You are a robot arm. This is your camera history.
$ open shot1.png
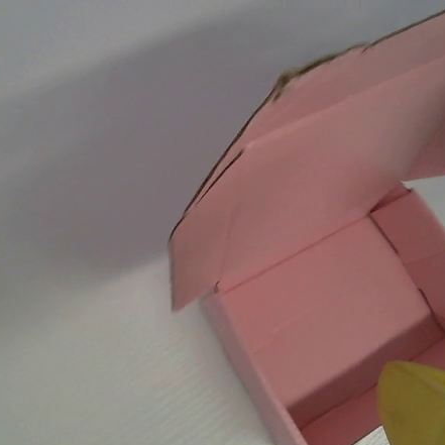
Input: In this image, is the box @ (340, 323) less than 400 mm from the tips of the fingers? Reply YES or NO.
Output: YES
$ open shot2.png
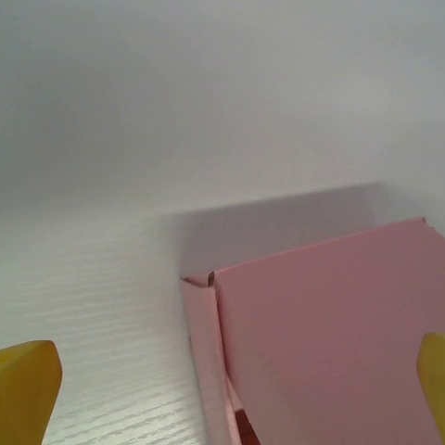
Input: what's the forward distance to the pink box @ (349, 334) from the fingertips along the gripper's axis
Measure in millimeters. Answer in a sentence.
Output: It's 46 mm.
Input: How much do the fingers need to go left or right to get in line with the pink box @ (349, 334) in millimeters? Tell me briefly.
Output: Looks like 48 mm to the right.
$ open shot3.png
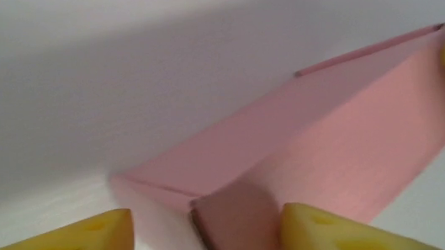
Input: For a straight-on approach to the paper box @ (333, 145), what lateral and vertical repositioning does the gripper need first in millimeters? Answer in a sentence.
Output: Slide 47 mm to the right and 7 mm up.
